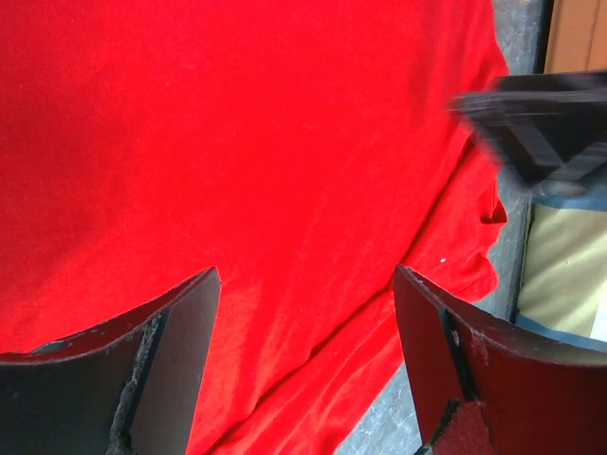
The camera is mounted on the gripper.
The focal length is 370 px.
The point at 112,391 has a depth from the camera of 6.9 cm.
As far as I can tell, the point at 195,336 is 11.7 cm from the camera.
The image puts the point at 198,369 at a depth of 12.0 cm.
Relative to the camera, the point at 364,339 sits at a depth of 31.7 cm.
Seen from the camera, of the point at 496,64 and the point at 295,368 the further one is the point at 496,64.
Measured from the camera, the point at 552,272 is 56.7 cm away.
Measured in 3D, the distance from the point at 295,368 to the point at 496,64 is 35.6 cm.
